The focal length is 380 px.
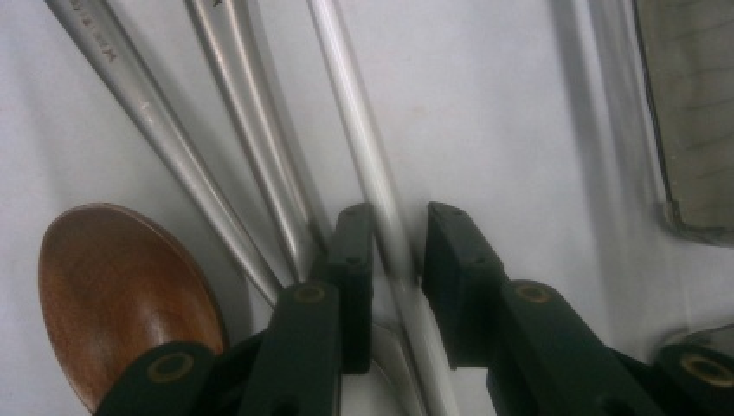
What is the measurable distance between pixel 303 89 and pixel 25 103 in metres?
0.075

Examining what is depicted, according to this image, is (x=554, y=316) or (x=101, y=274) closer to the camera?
(x=554, y=316)

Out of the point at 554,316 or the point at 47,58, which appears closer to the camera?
the point at 554,316

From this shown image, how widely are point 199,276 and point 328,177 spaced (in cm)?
4.3

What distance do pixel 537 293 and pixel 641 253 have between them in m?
0.073

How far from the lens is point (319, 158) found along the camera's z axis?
10.8 centimetres

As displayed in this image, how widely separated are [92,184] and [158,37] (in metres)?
0.045

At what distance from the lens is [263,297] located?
10.7 cm

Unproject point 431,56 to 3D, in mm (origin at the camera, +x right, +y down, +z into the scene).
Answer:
(19, -43, 107)

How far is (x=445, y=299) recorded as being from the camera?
0.078 meters

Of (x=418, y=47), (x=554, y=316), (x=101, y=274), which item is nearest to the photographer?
(x=554, y=316)

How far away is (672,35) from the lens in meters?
0.097

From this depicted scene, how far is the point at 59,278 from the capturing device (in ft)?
0.284

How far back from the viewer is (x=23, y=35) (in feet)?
0.329

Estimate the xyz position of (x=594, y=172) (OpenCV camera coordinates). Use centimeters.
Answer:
(6.9, -1.1, 11.3)

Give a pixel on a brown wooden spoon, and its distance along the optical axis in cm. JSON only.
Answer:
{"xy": [111, 295], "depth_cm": 8.9}

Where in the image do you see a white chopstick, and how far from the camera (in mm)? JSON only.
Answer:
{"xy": [352, 96], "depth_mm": 107}

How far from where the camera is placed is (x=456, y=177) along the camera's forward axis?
0.111m

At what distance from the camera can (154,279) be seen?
9.0 cm
